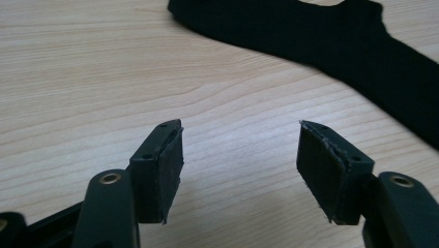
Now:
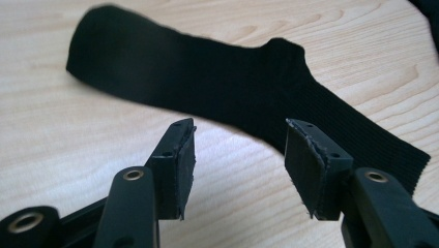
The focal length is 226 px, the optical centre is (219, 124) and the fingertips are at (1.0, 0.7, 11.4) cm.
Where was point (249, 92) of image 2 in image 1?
[327, 41]
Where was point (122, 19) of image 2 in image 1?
out of view
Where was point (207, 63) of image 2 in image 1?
[286, 16]
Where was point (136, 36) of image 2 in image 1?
out of view
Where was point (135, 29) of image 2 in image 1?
out of view
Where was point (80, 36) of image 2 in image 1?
out of view
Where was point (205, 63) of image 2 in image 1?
[284, 16]
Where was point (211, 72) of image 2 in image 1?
[291, 23]
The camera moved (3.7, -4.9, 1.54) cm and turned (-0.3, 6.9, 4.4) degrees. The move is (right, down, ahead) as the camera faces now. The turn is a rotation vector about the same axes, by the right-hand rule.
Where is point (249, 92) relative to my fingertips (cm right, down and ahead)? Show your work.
Same point in image 1: (327, 41)
Lens distortion: small
Corrected for the turn = (327, 41) rotated by (0.3, -6.9, -4.4) degrees = (289, 37)
Shift in y = 37 - 92 = -55 px
Pixels from centre = 37 - 124 = -87 px
Depth = (focal length * move down - pixels from centre * move ahead) / shift = (226 * (-4.9) - (-87) * 1.54) / (-55) = (-1107.4 - (-133.98)) / (-55) = -973.42 / (-55) = 17.7 cm
Right of the camera = (x - centre x) * depth / focal length = (249 - 219) * 17.7 / 226 = 2.3 cm
Down from the camera = (y - centre y) * depth / focal length = (92 - 124) * 17.7 / 226 = -2.5 cm
From the fingertips = (right, down, depth) - fingertips = (2.3, -2.5, 17.7) - (1.0, 0.7, 11.4) = (1.3, -3.2, 6.3) cm
Between the fingers? no
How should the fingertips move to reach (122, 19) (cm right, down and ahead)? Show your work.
Same point in image 1: out of view, so can't triangulate
Depth by eye: about 18.9 cm
Right of the camera = (x - centre x) * depth / focal length = (122 - 219) * 18.9 / 226 = -8.1 cm
Down from the camera = (y - centre y) * depth / focal length = (19 - 124) * 18.9 / 226 = -8.8 cm
From the fingertips = (right, down, depth) - fingertips = (-8.1, -8.8, 18.9) - (1.0, 0.7, 11.4) = (-9.1, -9.5, 7.5) cm
Between the fingers? no
